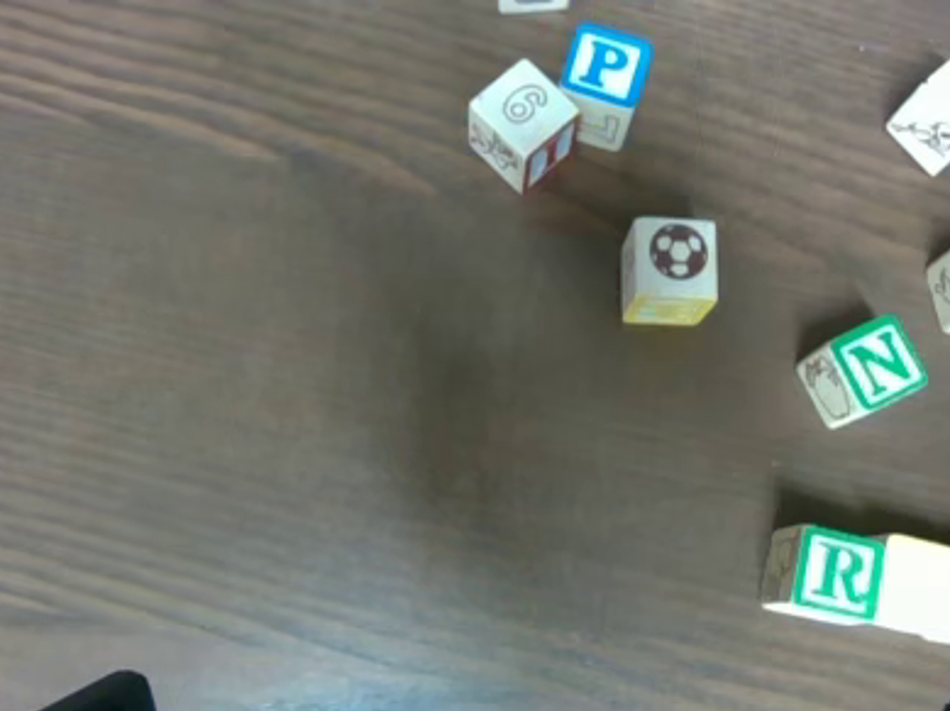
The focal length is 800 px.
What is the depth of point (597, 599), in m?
0.289
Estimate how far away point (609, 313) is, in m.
0.309
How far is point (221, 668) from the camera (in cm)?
27.4
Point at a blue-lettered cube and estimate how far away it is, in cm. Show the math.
Pixel: (611, 52)
Edge pixels: (562, 75), (639, 98)
Size in the image = sqrt((639 - 562)^2 + (98 - 75)^2) = 80 px
Physical size ≈ 3.0 cm
Depth = focal length * physical size / size in the image = 800 * 3.0 / 80 = 30.0 cm
